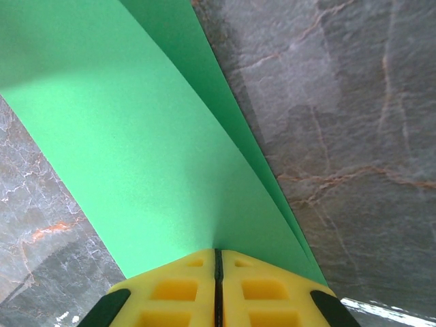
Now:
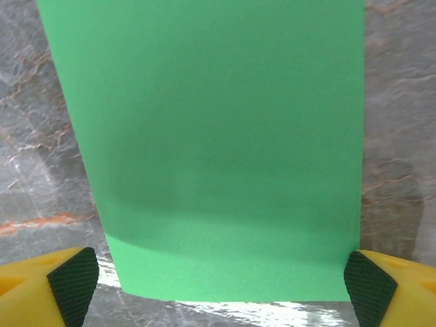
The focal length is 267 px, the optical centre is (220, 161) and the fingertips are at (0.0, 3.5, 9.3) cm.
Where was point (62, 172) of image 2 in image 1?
[48, 190]
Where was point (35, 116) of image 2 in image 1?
[22, 151]
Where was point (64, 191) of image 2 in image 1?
[54, 205]
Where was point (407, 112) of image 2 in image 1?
[255, 104]
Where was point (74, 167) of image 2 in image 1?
[53, 187]
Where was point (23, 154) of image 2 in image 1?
[27, 179]
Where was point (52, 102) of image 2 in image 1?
[26, 140]
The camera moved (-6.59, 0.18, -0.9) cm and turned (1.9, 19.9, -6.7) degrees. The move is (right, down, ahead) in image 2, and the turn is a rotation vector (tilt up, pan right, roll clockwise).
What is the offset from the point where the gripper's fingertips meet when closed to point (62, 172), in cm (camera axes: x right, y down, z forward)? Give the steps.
Same point in image 1: (48, 190)
Lens distortion: small
With the camera's turn undone = (48, 190) rotated by (-1.9, -19.9, 6.7) degrees = (-136, 177)
Shift in x = -136 - 62 = -198 px
Pixels from centre = -136 - 220 = -356 px
Depth = (focal length × move right - pixels from centre × move ahead) / shift = (267 × (-6.59) - (-356) × (-0.9)) / (-198) = (-1759.53 - 320.4) / (-198) = -2079.93 / (-198) = 10.5 cm
Right of the camera = (x - centre x) × depth / focal length = (62 - 220) × 10.5 / 267 = -6.2 cm
Down from the camera = (y - centre y) × depth / focal length = (172 - 161) × 10.5 / 267 = 0.4 cm
Offset = (right, down, depth) - fingertips = (-6.2, 0.4, 10.5) - (0.0, 3.5, 9.3) = (-6.2, -3.1, 1.2) cm
Between the fingers? no
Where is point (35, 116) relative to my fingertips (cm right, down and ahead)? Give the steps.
Same point in image 1: (22, 151)
Lens distortion: small
With the camera's turn undone = (22, 151) rotated by (-1.9, -19.9, 6.7) degrees = (-178, 117)
Shift in x = -178 - 35 = -213 px
Pixels from centre = -178 - 220 = -398 px
Depth = (focal length × move right - pixels from centre × move ahead) / shift = (267 × (-6.59) - (-398) × (-0.9)) / (-213) = (-1759.53 - 358.2) / (-213) = -2117.73 / (-213) = 9.9 cm
Right of the camera = (x - centre x) × depth / focal length = (35 - 220) × 9.9 / 267 = -6.9 cm
Down from the camera = (y - centre y) × depth / focal length = (116 - 161) × 9.9 / 267 = -1.7 cm
Offset = (right, down, depth) - fingertips = (-6.9, -1.7, 9.9) - (0.0, 3.5, 9.3) = (-6.9, -5.2, 0.6) cm
Between the fingers? no
